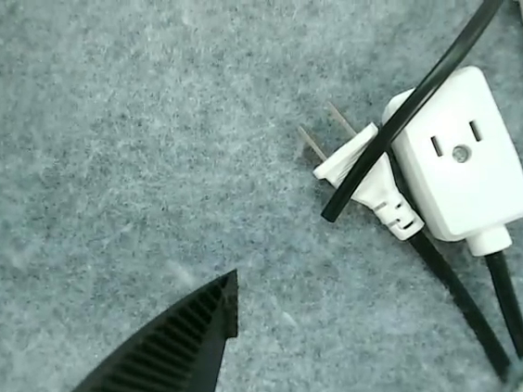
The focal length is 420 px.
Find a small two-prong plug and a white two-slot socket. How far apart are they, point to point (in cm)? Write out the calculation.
Small two-prong plug: at (379, 194), depth ~ 13.8 cm
White two-slot socket: at (455, 152), depth ~ 13.0 cm
Difference across the image ~ 2.4 cm
Depth difference = 13.8 - 13.0 = 0.8 cm
Distance = sqrt(difference across the image**2 + depth difference**2) = sqrt(2.4**2 + 0.8**2) = 2.5 cm
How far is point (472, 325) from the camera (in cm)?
14.4
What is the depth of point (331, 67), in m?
0.152
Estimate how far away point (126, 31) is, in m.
0.158
